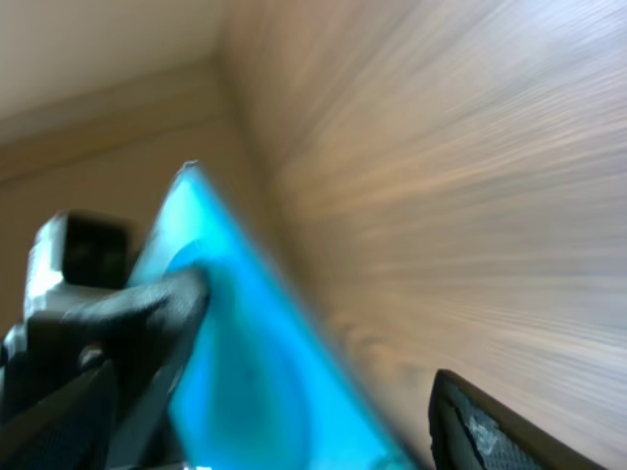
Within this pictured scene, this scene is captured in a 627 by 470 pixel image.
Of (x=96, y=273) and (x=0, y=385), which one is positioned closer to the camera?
(x=0, y=385)

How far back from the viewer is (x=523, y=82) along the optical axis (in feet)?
0.94

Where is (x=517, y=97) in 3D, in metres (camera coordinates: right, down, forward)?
(0.134, -0.091, 0.292)

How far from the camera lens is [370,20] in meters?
0.39

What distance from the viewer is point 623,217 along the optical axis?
0.868ft

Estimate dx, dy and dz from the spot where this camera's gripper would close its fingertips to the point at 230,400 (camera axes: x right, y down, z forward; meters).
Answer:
(-0.016, 0.016, 0.034)

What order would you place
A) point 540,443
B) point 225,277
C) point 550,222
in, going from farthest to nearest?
point 550,222 > point 225,277 > point 540,443

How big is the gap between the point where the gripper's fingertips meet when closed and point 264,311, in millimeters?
31

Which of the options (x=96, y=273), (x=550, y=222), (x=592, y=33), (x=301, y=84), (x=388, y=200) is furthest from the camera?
(x=301, y=84)

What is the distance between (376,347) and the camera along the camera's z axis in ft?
2.24

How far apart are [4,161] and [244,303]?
0.84 meters

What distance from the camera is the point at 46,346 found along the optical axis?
0.16 meters

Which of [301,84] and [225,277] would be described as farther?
[301,84]

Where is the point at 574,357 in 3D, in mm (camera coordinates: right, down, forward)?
(197, 93, 340)

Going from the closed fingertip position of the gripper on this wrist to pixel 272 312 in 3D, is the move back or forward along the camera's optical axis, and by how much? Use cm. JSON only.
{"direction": "forward", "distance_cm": 2.6}

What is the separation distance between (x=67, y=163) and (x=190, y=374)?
2.561 ft

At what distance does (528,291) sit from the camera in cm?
35.4

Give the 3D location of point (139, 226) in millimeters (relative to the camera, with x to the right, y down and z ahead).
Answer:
(-347, -17, 813)

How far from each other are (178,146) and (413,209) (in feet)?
1.83

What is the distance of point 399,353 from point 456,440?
55.3cm

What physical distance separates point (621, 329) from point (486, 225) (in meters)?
0.12

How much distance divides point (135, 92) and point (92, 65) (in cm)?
13.0

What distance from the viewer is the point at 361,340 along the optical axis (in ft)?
2.39

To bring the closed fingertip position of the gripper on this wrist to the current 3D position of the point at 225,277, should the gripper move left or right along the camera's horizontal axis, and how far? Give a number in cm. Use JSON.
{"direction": "left", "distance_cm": 1.9}

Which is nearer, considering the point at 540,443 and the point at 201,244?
the point at 540,443

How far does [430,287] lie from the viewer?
476 millimetres

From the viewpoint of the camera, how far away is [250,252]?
13.1cm
